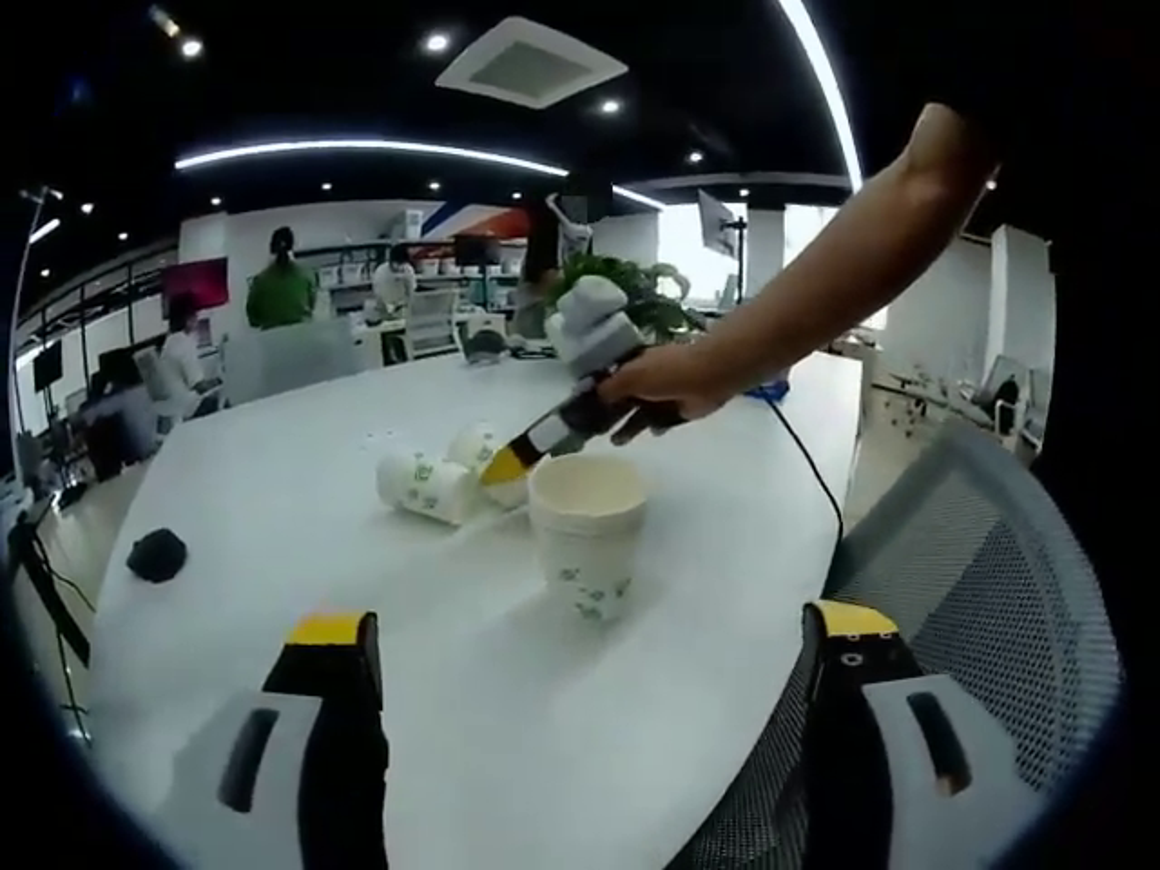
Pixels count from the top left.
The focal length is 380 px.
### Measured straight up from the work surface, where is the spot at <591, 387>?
0.134 m

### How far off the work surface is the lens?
0.214 m

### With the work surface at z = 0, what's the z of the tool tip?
0.121 m

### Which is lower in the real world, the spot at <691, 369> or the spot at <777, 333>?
the spot at <691, 369>

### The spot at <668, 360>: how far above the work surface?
0.159 m

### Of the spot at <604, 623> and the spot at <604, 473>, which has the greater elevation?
the spot at <604, 473>

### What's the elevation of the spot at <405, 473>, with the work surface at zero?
0.054 m

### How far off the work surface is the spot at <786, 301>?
0.215 m

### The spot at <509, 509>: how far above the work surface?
0.000 m

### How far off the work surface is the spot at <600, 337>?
0.173 m

